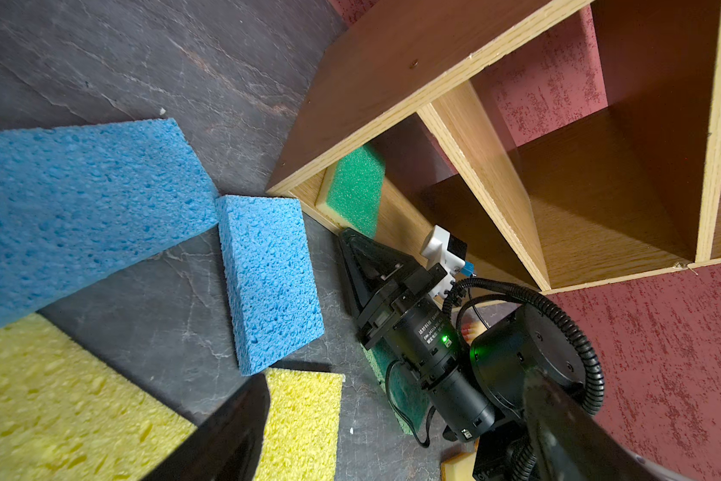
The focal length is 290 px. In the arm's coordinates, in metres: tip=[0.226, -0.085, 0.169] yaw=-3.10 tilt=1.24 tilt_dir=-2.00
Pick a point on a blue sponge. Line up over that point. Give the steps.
Blue sponge: pixel (269, 272)
Where the gripper would land: (177, 401)
Error right in the picture ≈ 0.029 m
Error up in the picture ≈ 0.083 m
Picture right, in the arm's axes = (cos(yaw), sin(yaw)) = (cos(-3.10), sin(-3.10)) = (-0.999, -0.042)
Picture up, in the arm's axes = (-sin(yaw), cos(yaw)) = (0.042, -0.999)
Move = error right × picture right + error up × picture up = 0.029 × (-0.999, -0.042) + 0.083 × (0.042, -0.999) = (-0.025, -0.084) m
New position = tip + move = (0.226, -0.085) + (-0.025, -0.084) = (0.201, -0.169) m
Distance to move = √((-0.025)² + (-0.084)²) = 0.088 m
Already lined up (within 0.02 m)? 0.088 ≥ 0.02, so no
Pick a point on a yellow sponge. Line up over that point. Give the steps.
Yellow sponge: pixel (303, 413)
Where the gripper would land: (177, 401)
Error right in the picture ≈ 0.085 m
Error up in the picture ≈ -0.009 m
Picture right, in the arm's axes = (cos(yaw), sin(yaw)) = (cos(-3.10), sin(-3.10)) = (-0.999, -0.042)
Picture up, in the arm's axes = (-sin(yaw), cos(yaw)) = (0.042, -0.999)
Move = error right × picture right + error up × picture up = 0.085 × (-0.999, -0.042) + (-0.009) × (0.042, -0.999) = (-0.085, 0.005) m
New position = tip + move = (0.226, -0.085) + (-0.085, 0.005) = (0.141, -0.080) m
Distance to move = √((-0.085)² + 0.005²) = 0.085 m
Already lined up (within 0.02 m)? 0.085 ≥ 0.02, so no
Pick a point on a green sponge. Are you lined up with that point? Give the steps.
Green sponge: pixel (352, 181)
Where the gripper would land: (177, 401)
Error right in the picture ≈ 0.090 m
Error up in the picture ≈ 0.195 m
Picture right, in the arm's axes = (cos(yaw), sin(yaw)) = (cos(-3.10), sin(-3.10)) = (-0.999, -0.042)
Picture up, in the arm's axes = (-sin(yaw), cos(yaw)) = (0.042, -0.999)
Move = error right × picture right + error up × picture up = 0.090 × (-0.999, -0.042) + 0.195 × (0.042, -0.999) = (-0.082, -0.199) m
New position = tip + move = (0.226, -0.085) + (-0.082, -0.199) = (0.144, -0.284) m
Distance to move = √((-0.082)² + (-0.199)²) = 0.215 m
Lined up (within 0.02 m)? 0.215 ≥ 0.02, so no
